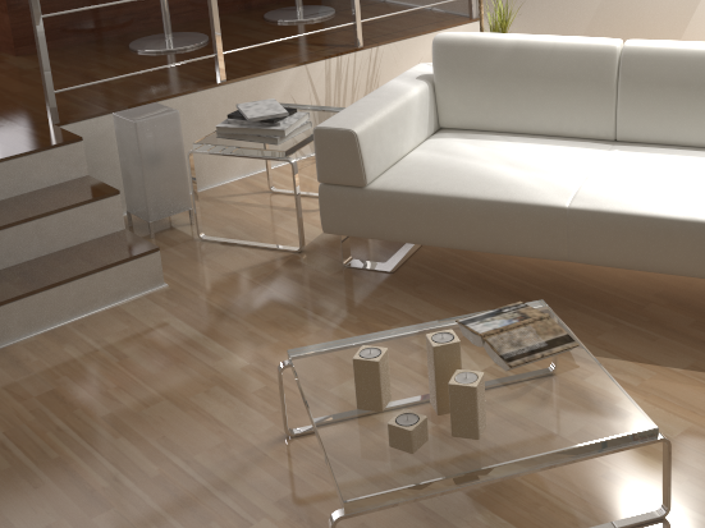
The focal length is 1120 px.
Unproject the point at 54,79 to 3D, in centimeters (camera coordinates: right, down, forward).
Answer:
(-133, -83, 511)

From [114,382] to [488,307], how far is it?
3.88ft

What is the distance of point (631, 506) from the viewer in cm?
271

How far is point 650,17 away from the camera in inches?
189

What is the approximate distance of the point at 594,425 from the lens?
258 centimetres

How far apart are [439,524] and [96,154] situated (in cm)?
248

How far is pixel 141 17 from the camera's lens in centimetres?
593

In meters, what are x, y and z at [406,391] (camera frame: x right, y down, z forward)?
(0.13, 0.31, 2.80)

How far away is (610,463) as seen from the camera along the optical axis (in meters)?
2.87

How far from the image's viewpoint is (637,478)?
2.80 m

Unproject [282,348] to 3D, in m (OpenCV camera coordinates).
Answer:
(-0.21, 0.26, 3.59)

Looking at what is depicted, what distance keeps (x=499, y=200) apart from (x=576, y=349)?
783 millimetres

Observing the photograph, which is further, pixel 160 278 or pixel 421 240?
pixel 160 278

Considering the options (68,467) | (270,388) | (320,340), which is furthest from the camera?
(320,340)

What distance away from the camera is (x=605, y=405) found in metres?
2.65

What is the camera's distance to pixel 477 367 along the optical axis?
2.87 metres

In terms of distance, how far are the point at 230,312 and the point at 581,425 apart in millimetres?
1577

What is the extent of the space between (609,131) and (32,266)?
205cm

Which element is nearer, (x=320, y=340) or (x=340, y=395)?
(x=340, y=395)

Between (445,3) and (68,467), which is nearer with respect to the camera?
(68,467)

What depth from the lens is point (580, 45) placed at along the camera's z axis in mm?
3907

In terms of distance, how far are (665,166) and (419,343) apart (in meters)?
1.17

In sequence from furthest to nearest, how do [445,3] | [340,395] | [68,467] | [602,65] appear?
1. [445,3]
2. [602,65]
3. [68,467]
4. [340,395]
